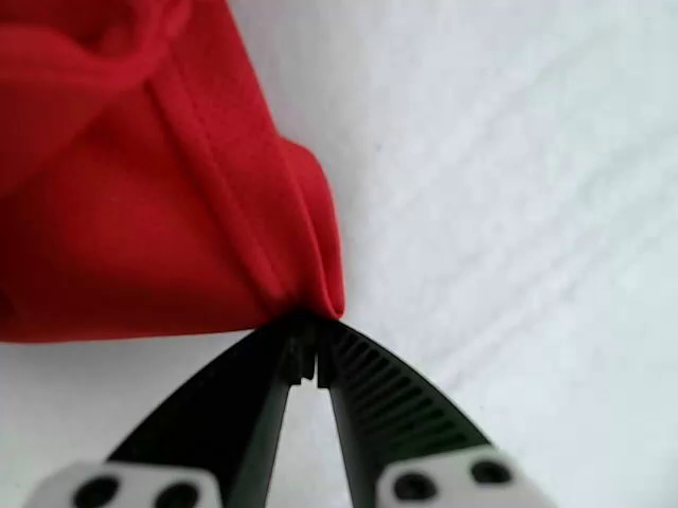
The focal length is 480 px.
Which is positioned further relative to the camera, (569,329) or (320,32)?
(569,329)

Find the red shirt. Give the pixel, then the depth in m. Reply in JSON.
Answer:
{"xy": [139, 191], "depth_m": 0.119}

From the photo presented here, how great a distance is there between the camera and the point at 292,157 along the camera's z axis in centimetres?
13.2

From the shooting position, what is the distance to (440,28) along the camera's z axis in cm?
13.6

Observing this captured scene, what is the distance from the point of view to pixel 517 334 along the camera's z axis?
0.651 feet

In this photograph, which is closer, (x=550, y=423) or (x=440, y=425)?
(x=440, y=425)

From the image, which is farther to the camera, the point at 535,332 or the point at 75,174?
the point at 535,332

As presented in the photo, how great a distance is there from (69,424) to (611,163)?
0.670 ft

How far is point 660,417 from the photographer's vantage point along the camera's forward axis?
0.797ft

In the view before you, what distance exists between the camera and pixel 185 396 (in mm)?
91

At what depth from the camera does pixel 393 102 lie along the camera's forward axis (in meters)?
0.144

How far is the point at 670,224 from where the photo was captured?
0.604 ft

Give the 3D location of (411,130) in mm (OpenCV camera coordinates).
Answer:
(23, -39, 149)

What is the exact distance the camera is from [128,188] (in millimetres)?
118

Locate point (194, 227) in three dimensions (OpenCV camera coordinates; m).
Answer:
(-0.038, -0.007, 0.125)

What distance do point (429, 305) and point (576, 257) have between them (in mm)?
59
